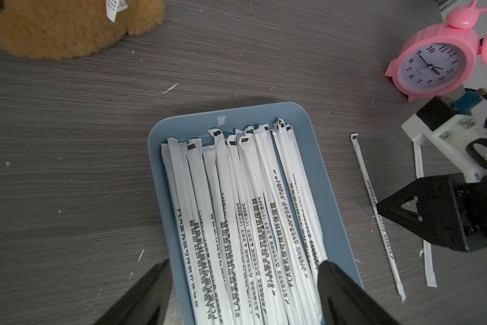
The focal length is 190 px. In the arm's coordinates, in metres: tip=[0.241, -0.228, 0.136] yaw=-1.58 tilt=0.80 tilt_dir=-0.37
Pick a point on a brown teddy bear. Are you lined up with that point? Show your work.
Brown teddy bear: at (38, 29)
Where the gripper would land if lowered vertically: (201, 248)
Gap right in the picture ≈ -0.156 m
Gap up in the picture ≈ 0.176 m
Picture right, in the arm's axes = (cos(yaw), sin(yaw)) = (cos(-1.58), sin(-1.58)) = (-0.009, -1.000)
Picture up, in the arm's axes = (-sin(yaw), cos(yaw)) = (1.000, -0.009)
Move = gap right * picture right + gap up * picture up = -0.156 * (-0.009, -1.000) + 0.176 * (1.000, -0.009) = (0.177, 0.154) m
Target = tip + move = (0.241, -0.228) + (0.177, 0.154) = (0.418, -0.074) m
Distance to move = sqrt(0.177^2 + 0.154^2) = 0.235 m
Lined up (within 0.02 m)? 0.235 >= 0.02, so no
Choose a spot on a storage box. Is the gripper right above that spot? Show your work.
Storage box: at (185, 127)
Where the gripper would land if lowered vertically: (201, 248)
Gap right in the picture ≈ -0.027 m
Gap up in the picture ≈ 0.117 m
Picture right, in the arm's axes = (cos(yaw), sin(yaw)) = (cos(-1.58), sin(-1.58)) = (-0.009, -1.000)
Picture up, in the arm's axes = (-sin(yaw), cos(yaw)) = (1.000, -0.009)
Move = gap right * picture right + gap up * picture up = -0.027 * (-0.009, -1.000) + 0.117 * (1.000, -0.009) = (0.117, 0.026) m
Target = tip + move = (0.241, -0.228) + (0.117, 0.026) = (0.358, -0.202) m
Distance to move = sqrt(0.117^2 + 0.026^2) = 0.120 m
Lined up (within 0.02 m)? 0.120 >= 0.02, so no
